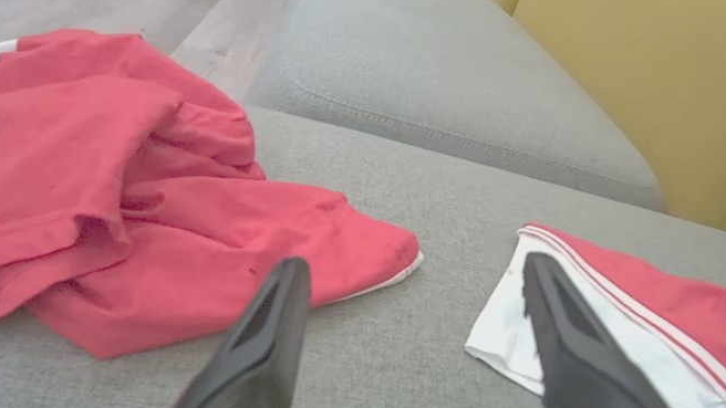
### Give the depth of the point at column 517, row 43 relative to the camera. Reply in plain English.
The estimated depth of the point at column 517, row 43 from the camera is 1057 millimetres.

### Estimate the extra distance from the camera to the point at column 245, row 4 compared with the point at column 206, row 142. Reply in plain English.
Taking the point at column 206, row 142 as the reference, the point at column 245, row 4 is farther away by 1732 millimetres.

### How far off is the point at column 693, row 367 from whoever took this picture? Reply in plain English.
Judging by eye, the point at column 693, row 367 is 267 millimetres from the camera.

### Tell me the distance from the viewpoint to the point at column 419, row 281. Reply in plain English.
The distance from the camera to the point at column 419, row 281 comes out to 293 millimetres.

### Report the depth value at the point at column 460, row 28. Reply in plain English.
The point at column 460, row 28 sits 959 millimetres from the camera.

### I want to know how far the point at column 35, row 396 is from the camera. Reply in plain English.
From the lens, the point at column 35, row 396 is about 193 millimetres away.

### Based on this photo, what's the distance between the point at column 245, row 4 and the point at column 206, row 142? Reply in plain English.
distance from the point at column 245, row 4 to the point at column 206, row 142 is roughly 1894 millimetres

